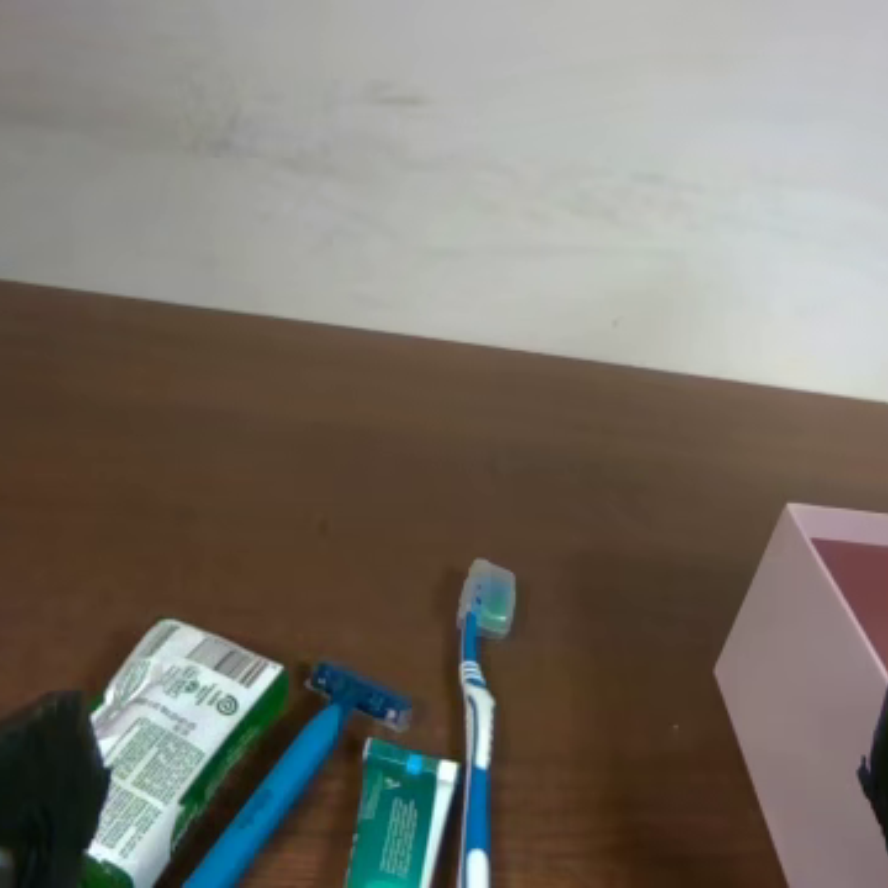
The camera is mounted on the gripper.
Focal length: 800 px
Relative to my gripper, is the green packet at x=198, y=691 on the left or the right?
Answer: left
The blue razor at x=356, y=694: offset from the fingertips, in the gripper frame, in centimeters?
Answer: Measured from the fingertips in the end effector's frame, the blue razor at x=356, y=694 lies 5.1 centimeters left, 14.4 centimeters down and 15.7 centimeters forward.
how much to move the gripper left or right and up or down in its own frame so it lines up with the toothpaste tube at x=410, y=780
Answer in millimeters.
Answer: Move the gripper 28 millimeters left and 150 millimeters down.
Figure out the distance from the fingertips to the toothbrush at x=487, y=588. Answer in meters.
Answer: 0.266 meters away.
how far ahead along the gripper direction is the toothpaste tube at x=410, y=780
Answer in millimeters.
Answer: Estimated 123 millimeters.
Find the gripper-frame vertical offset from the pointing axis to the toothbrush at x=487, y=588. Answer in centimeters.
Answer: The gripper's vertical error to the toothbrush at x=487, y=588, expressed in its own frame, is 14.4 centimeters down.
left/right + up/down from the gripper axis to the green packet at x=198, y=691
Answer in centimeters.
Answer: The in-plane displacement from the gripper axis to the green packet at x=198, y=691 amounts to 9.6 centimeters left and 11.6 centimeters down.
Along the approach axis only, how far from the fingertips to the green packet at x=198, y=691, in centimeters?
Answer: Close to 12.9 centimeters.
